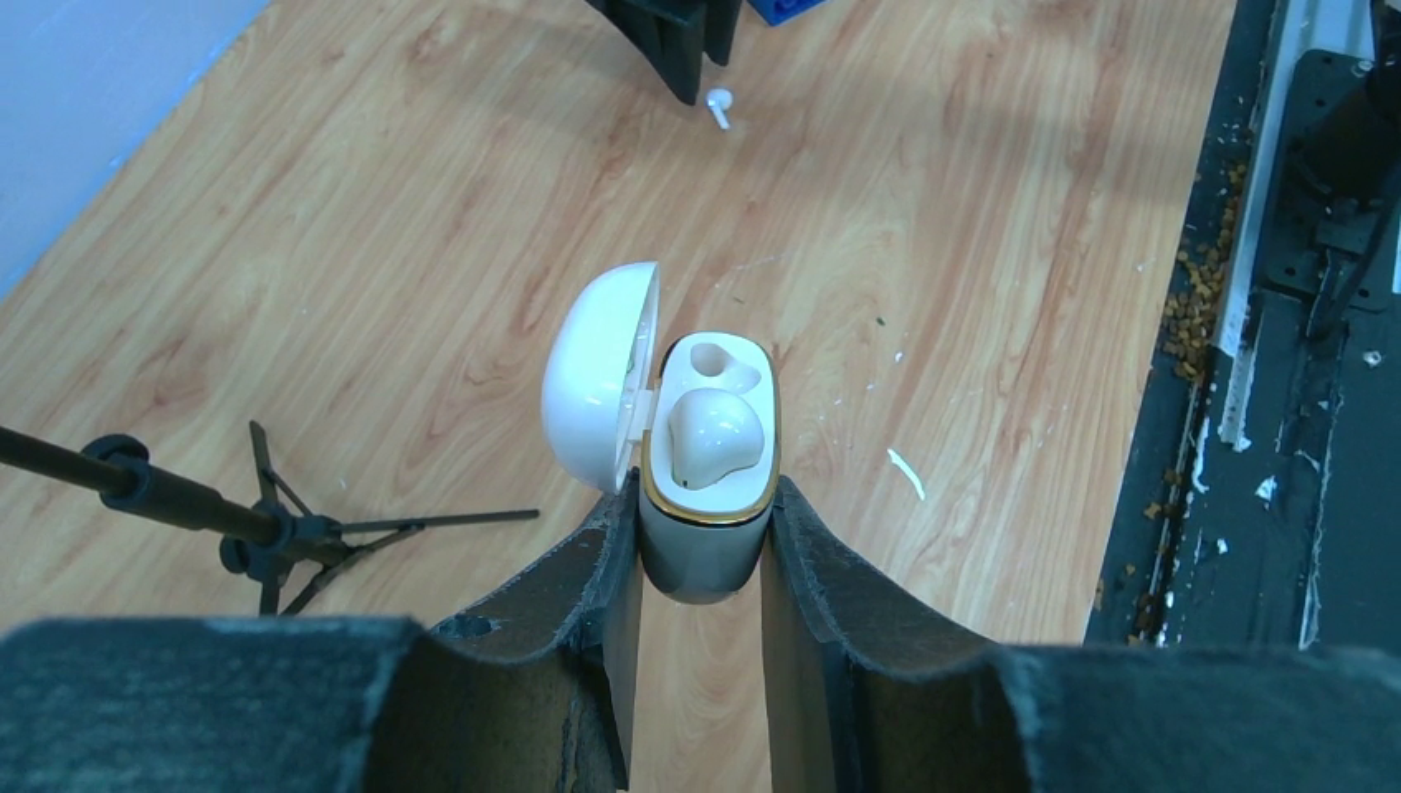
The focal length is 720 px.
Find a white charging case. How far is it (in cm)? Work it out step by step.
Position in the image: (706, 552)
Endpoints: (577, 297), (762, 536)
Apparent size = √((762 − 577)² + (536 − 297)²) = 302 px
Physical size ≈ 4.8 cm
Distance = focal length × physical size / apparent size = 720 × 4.8 / 302 = 11.4 cm
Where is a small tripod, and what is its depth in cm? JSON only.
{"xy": [265, 531], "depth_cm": 32.2}
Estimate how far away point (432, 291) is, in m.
0.462
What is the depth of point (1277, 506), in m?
0.381
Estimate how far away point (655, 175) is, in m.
0.487
